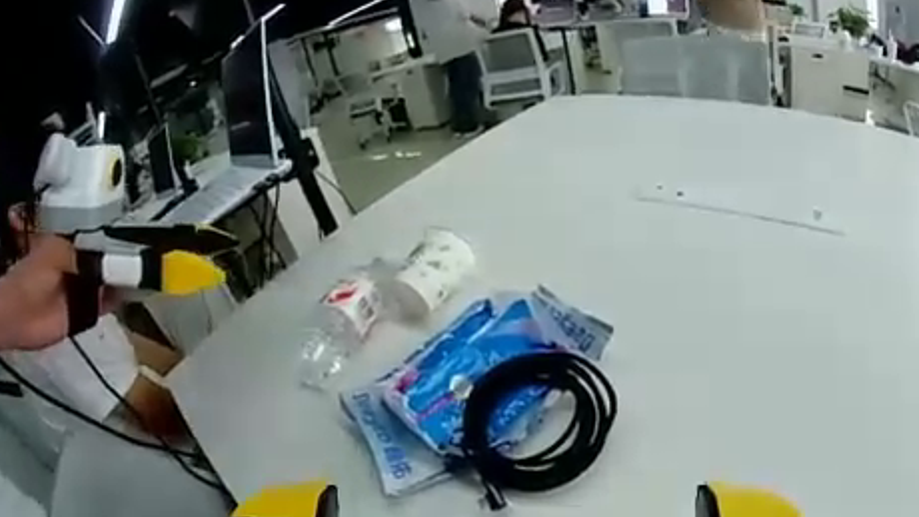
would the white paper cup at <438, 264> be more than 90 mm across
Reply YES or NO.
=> NO
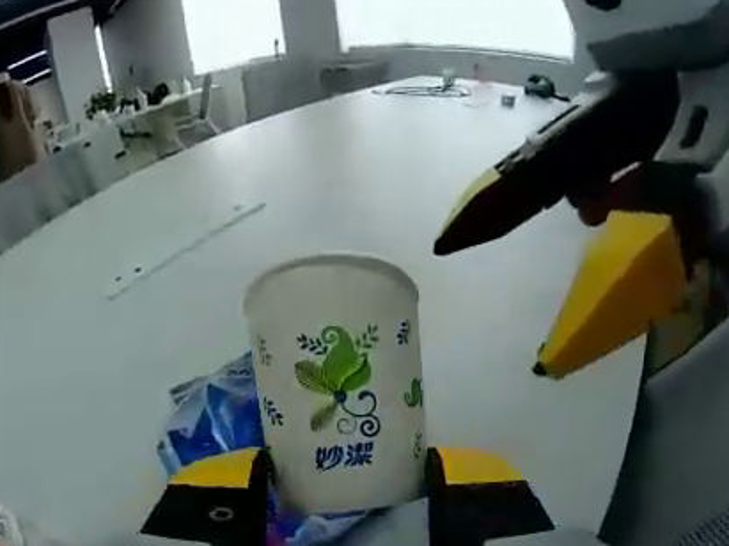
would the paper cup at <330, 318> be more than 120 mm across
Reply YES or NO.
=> NO
